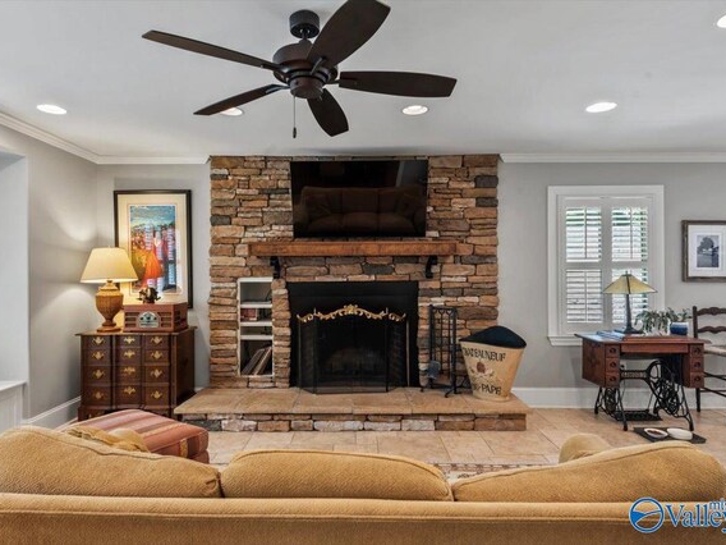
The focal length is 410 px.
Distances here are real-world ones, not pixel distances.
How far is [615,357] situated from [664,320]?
0.60m

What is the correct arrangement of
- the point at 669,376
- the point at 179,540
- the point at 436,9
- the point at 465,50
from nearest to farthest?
the point at 179,540
the point at 436,9
the point at 465,50
the point at 669,376

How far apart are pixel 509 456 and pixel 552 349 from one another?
152cm

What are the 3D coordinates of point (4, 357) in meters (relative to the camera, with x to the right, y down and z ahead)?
(-2.85, 0.67, 3.22)

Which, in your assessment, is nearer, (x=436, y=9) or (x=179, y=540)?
(x=179, y=540)

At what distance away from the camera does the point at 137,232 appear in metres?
4.08

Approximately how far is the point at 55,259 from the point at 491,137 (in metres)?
3.91

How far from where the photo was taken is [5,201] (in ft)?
10.5

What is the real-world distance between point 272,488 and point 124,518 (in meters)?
0.35

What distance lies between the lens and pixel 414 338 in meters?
4.13

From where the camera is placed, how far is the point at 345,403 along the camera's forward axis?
3.56 m

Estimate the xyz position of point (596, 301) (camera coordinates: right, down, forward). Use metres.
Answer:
(2.29, 0.28, 4.14)

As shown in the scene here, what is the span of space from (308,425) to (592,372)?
2.55 meters

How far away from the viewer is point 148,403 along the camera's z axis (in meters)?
3.61

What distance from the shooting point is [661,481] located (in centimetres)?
105

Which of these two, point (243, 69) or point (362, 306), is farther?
point (362, 306)

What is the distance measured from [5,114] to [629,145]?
5.09 metres

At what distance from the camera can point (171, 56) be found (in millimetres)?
2178

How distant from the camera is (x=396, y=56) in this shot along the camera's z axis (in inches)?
86.6

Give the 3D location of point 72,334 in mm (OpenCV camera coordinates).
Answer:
(-2677, 571, 3745)

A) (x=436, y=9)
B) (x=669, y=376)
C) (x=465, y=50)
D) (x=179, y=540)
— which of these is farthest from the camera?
(x=669, y=376)

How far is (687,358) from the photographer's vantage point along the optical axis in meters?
3.57

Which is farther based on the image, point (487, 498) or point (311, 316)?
point (311, 316)
